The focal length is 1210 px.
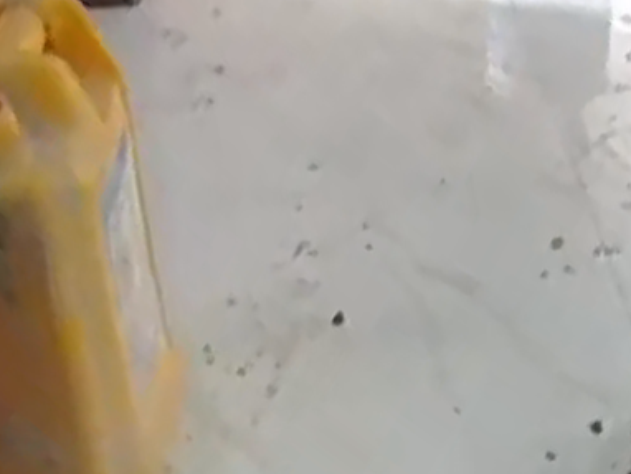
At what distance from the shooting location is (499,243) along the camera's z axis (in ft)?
3.452

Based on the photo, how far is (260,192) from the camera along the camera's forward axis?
124.0cm

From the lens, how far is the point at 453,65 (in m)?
1.439

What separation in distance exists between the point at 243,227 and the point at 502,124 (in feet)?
1.090

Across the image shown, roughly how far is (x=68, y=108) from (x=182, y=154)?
627 mm

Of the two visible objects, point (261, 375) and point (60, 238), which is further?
point (261, 375)

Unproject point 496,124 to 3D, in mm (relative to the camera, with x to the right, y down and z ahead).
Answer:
(198, -122, 1323)

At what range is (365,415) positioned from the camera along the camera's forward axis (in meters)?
0.864

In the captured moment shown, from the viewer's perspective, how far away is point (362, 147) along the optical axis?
122.6 centimetres

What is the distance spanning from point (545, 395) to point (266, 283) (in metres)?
0.293

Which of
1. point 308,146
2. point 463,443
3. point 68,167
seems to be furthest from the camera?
point 308,146

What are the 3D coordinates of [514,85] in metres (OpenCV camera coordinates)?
(0.243, -0.185, 1.480)

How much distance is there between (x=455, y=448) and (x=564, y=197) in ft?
1.368

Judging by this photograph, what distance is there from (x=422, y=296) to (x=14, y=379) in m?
0.403

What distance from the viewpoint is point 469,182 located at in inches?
45.13

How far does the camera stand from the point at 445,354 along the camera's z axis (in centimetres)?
93.9

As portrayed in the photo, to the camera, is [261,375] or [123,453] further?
[261,375]

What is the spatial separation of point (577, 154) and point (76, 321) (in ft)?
2.307

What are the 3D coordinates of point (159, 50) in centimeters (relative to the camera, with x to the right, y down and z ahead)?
(-19.4, -23.3, 156.8)

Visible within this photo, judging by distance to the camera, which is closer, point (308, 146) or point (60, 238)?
point (60, 238)

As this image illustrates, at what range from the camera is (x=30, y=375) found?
69.0 cm

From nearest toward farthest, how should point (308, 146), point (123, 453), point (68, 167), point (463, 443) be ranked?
point (68, 167), point (123, 453), point (463, 443), point (308, 146)

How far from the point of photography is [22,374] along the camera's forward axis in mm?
690
